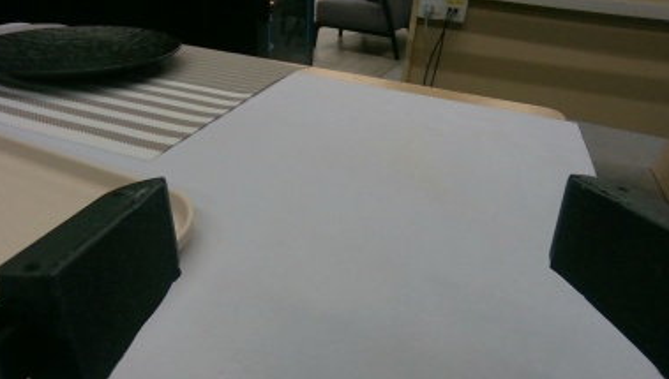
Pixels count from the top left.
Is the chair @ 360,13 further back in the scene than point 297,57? yes
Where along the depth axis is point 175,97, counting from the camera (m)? 0.378 m
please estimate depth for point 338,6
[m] 2.717 m
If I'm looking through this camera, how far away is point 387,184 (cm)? 26.8 cm
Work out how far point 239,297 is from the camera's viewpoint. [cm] 17.8 cm
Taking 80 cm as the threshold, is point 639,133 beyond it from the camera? yes
